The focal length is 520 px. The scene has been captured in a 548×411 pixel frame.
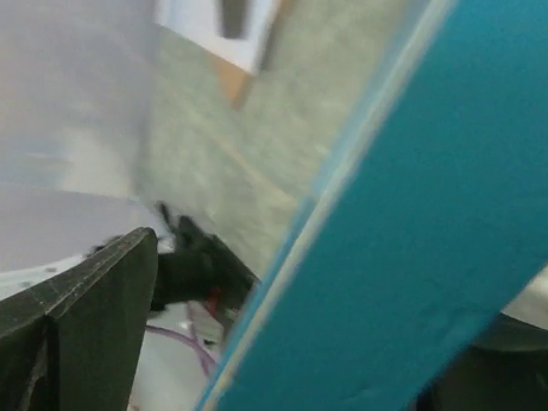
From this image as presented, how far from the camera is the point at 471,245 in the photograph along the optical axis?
0.210 ft

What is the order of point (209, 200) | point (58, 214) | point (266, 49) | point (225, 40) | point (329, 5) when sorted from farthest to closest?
point (58, 214) > point (209, 200) > point (225, 40) > point (266, 49) > point (329, 5)

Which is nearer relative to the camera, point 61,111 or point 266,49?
point 266,49

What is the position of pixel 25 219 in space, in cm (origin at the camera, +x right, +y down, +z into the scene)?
(-38.2, 2.1, 79.0)

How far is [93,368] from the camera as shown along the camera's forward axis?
95 millimetres

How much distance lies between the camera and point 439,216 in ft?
0.209

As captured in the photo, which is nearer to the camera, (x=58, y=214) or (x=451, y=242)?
(x=451, y=242)

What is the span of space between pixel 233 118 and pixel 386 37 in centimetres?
24.1

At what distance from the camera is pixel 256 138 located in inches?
21.53

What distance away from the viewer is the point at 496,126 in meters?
0.058

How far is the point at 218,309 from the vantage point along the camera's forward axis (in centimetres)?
62.9

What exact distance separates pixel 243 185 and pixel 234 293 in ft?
0.405

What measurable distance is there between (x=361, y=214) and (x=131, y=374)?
8.1 centimetres

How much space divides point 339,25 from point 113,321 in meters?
0.375

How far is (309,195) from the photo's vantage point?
475mm

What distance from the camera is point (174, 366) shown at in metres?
0.769

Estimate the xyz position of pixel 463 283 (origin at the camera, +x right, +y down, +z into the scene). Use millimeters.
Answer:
(24, 10, 66)

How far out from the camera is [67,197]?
81.3 centimetres

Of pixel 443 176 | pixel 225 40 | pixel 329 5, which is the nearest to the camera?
pixel 443 176

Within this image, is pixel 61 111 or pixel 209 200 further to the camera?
pixel 61 111

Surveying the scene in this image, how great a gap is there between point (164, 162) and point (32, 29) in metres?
0.253

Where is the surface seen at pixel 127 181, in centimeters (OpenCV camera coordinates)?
(-24.4, -4.1, 85.9)
